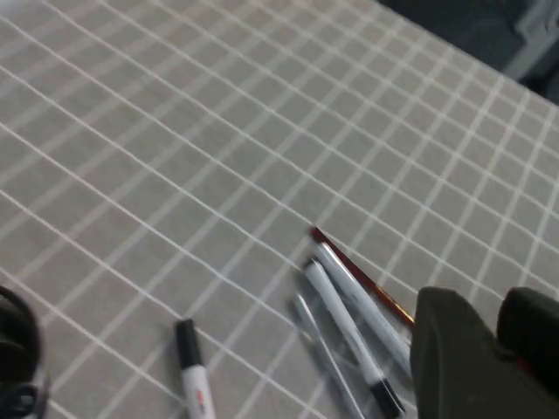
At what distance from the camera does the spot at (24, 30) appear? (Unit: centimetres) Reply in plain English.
The spot at (24, 30) sits 51.9 cm from the camera.
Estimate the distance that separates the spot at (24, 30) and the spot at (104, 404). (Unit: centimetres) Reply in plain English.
The actual distance between the spot at (24, 30) and the spot at (104, 404) is close to 37.1 cm.
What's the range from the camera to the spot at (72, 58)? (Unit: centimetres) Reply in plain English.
The spot at (72, 58) is at a depth of 51.5 cm.
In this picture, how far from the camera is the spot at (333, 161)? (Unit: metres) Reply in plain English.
In camera coordinates, the spot at (333, 161) has a depth of 0.524 m.
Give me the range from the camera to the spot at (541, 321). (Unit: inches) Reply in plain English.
The depth of the spot at (541, 321) is 4.3 in.
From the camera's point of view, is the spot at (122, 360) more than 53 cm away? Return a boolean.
false
